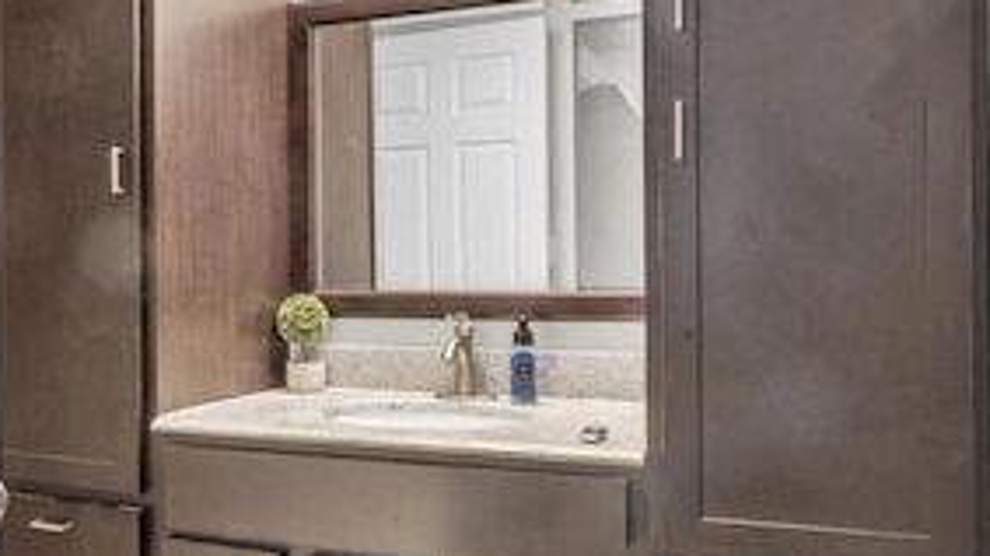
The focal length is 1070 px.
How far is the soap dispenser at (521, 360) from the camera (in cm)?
249.2
